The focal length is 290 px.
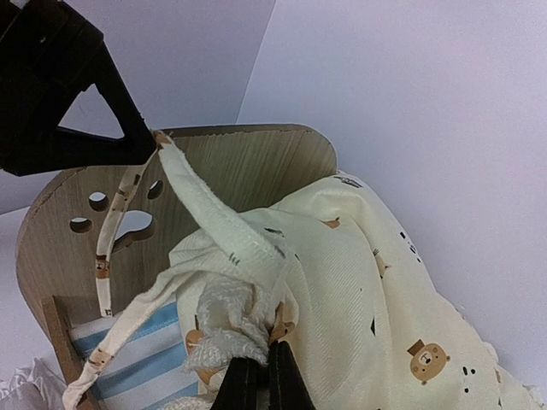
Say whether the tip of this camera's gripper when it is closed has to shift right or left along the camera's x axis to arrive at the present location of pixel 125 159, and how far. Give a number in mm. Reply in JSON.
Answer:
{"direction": "left", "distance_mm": 74}

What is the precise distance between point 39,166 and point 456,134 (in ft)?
1.53

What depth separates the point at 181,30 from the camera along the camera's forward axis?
1.439 ft

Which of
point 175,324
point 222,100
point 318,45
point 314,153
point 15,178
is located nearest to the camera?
point 175,324

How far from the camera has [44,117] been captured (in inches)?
3.30

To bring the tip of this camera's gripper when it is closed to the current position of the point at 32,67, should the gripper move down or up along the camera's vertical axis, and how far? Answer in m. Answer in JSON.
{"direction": "up", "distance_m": 0.092}

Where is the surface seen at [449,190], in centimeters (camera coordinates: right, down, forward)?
(27.9, -2.4, 39.2)

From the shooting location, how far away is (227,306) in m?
0.09

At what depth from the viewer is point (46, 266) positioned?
7.11 inches

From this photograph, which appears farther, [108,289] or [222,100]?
[222,100]

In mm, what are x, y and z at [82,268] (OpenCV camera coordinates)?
(-155, 53, 208)

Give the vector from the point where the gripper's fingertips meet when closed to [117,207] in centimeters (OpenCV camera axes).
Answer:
(-10.5, -5.0, 9.5)

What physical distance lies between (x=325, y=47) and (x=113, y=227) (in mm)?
465

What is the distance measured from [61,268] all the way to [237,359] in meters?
0.19

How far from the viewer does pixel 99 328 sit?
216 mm

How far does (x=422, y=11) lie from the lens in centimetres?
33.7

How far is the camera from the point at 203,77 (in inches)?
21.23

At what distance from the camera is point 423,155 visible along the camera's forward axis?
0.41m

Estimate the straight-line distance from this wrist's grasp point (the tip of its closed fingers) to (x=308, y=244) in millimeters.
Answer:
93

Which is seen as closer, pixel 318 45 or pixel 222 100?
pixel 318 45

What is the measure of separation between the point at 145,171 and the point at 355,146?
1.263 feet

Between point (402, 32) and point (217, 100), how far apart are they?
15.64 inches

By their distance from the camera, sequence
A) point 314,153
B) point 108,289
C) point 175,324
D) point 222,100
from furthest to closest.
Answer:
point 222,100 > point 314,153 > point 175,324 > point 108,289

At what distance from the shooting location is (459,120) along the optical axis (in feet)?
1.17

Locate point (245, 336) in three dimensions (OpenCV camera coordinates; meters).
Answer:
(-0.007, 0.040, 0.084)

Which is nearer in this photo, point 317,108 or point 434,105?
point 434,105

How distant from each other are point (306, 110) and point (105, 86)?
0.48 m
